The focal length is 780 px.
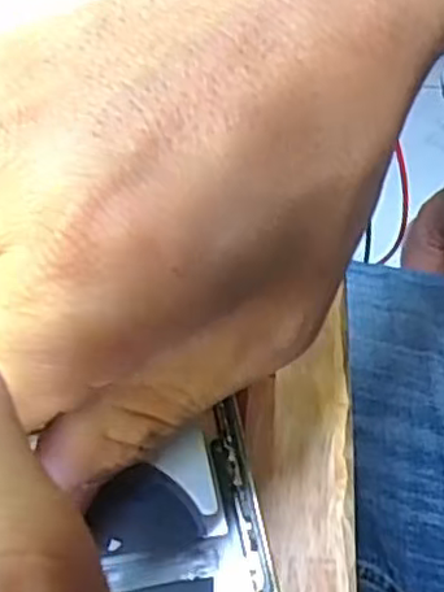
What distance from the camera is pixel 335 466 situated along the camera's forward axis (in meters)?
0.18

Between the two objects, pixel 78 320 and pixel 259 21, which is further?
pixel 259 21

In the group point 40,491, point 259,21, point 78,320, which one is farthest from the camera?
point 259,21

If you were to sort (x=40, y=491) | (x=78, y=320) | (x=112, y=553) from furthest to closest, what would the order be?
(x=112, y=553) > (x=78, y=320) > (x=40, y=491)

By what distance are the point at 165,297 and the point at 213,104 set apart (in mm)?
33

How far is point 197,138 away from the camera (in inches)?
4.79

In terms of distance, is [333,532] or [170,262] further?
[333,532]

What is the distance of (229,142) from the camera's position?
0.12m

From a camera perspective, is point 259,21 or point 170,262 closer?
point 170,262

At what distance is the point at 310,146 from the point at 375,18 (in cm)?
3.0

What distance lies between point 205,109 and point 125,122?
0.043 ft

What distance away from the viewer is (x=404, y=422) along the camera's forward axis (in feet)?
1.22

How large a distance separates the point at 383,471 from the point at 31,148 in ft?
0.97

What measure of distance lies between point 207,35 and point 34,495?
0.292ft

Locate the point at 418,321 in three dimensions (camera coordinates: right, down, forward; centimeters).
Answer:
(9.7, 1.3, 39.1)

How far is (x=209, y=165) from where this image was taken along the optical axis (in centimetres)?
11.9

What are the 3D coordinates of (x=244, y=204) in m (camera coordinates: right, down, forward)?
(0.003, -0.014, 0.121)

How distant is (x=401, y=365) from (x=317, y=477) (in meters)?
0.21

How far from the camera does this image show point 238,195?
0.396ft

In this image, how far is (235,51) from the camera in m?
0.13

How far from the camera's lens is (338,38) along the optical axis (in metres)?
0.14

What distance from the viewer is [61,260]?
11.0 cm

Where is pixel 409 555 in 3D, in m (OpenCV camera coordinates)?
(0.089, 0.123, 0.368)
